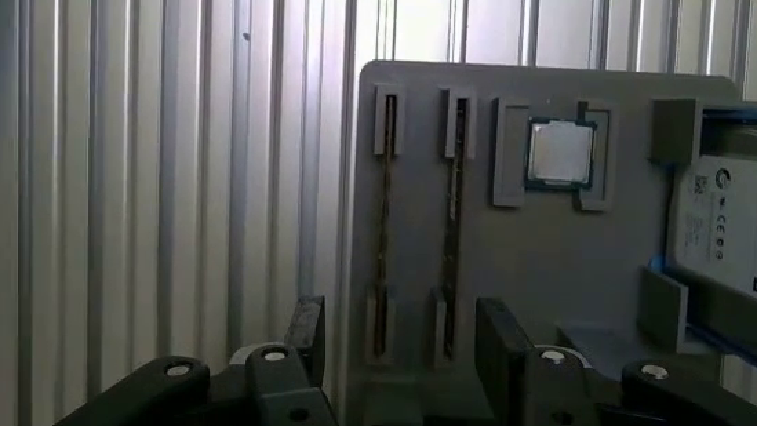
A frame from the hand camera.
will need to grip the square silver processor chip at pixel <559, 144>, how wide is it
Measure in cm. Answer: 3.2 cm
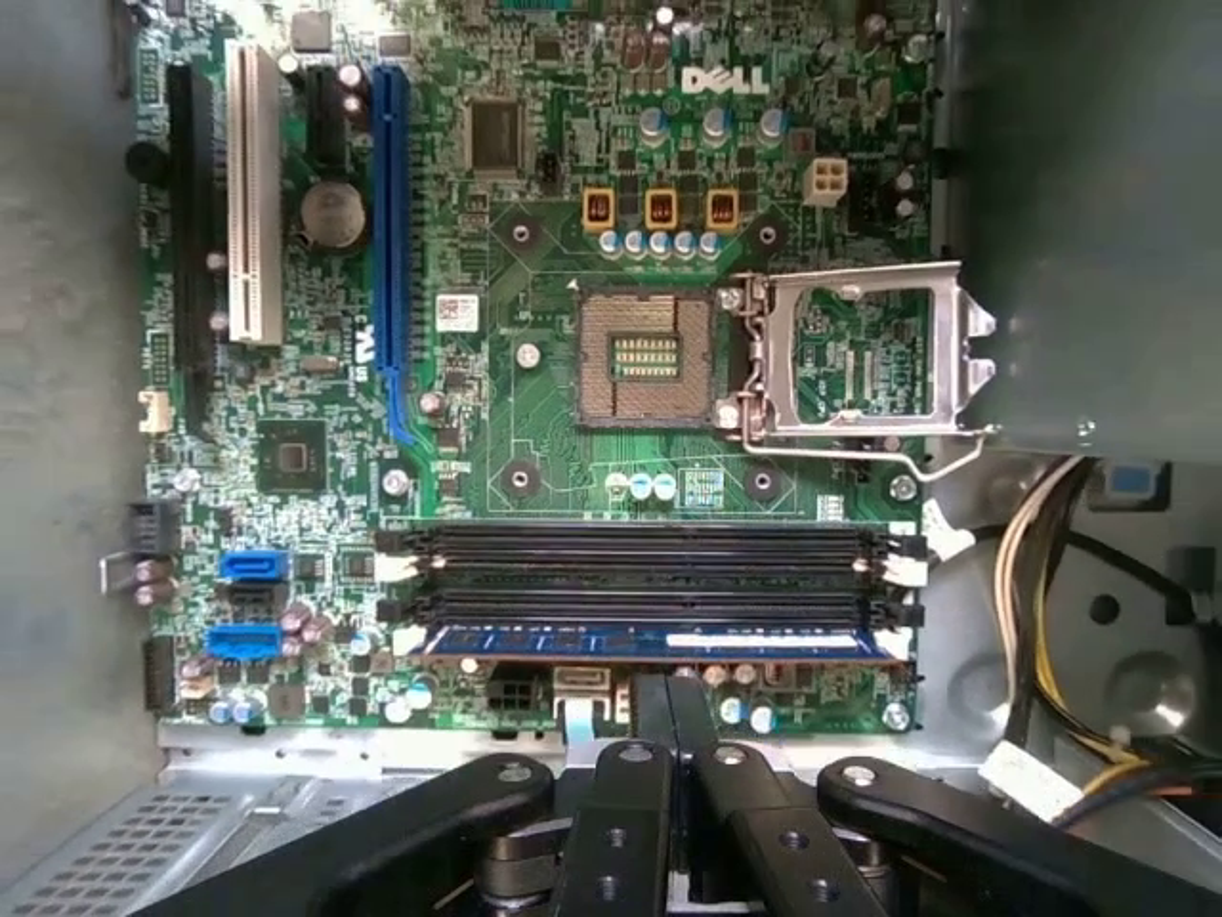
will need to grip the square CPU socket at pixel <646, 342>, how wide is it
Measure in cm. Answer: 4.0 cm
